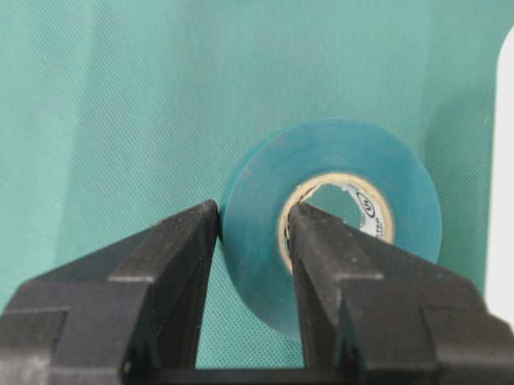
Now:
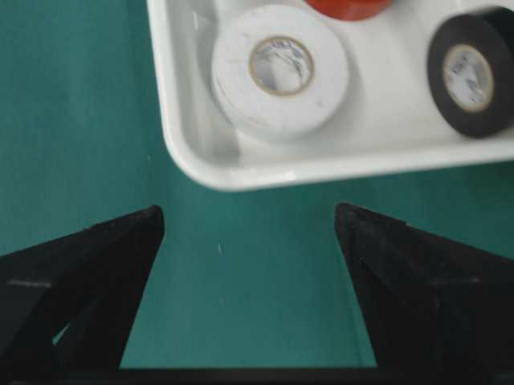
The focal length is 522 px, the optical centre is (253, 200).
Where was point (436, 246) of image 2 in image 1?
on the gripper
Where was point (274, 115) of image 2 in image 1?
out of view
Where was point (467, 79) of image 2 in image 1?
out of view
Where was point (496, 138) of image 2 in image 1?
out of view
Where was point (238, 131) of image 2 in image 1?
out of view
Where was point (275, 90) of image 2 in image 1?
out of view
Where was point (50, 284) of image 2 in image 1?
on the gripper
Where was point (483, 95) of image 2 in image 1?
out of view
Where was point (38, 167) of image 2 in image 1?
out of view
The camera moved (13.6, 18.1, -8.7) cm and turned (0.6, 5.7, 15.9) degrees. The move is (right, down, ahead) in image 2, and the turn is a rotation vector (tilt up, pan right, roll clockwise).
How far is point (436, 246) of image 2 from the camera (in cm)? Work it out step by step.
Match in image 1: it moves with the camera, so can't triangulate
Estimated depth ≈ 10.7 cm
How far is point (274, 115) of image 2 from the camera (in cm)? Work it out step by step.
Match in image 1: out of view, so can't triangulate
Estimated depth ≈ 28.2 cm
